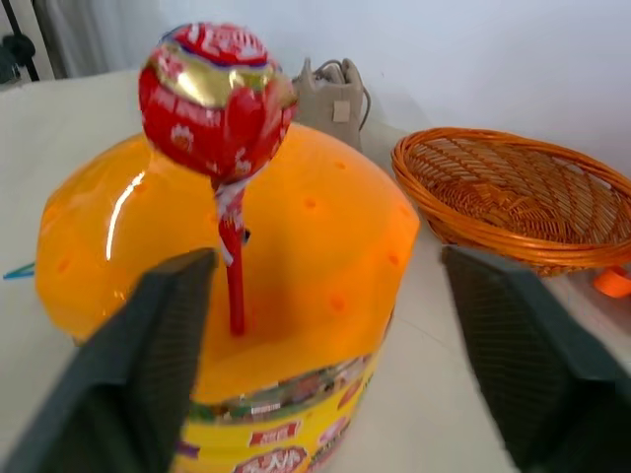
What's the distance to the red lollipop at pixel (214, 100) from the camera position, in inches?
The depth of the red lollipop at pixel (214, 100) is 2.8 inches.

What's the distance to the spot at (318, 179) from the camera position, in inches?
The depth of the spot at (318, 179) is 5.9 inches.

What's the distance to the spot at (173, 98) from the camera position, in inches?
The depth of the spot at (173, 98) is 2.8 inches.

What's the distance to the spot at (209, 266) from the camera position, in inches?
The depth of the spot at (209, 266) is 3.6 inches.

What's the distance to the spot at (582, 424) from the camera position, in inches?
The depth of the spot at (582, 424) is 2.4 inches.

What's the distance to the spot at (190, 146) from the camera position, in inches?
The depth of the spot at (190, 146) is 3.0 inches.

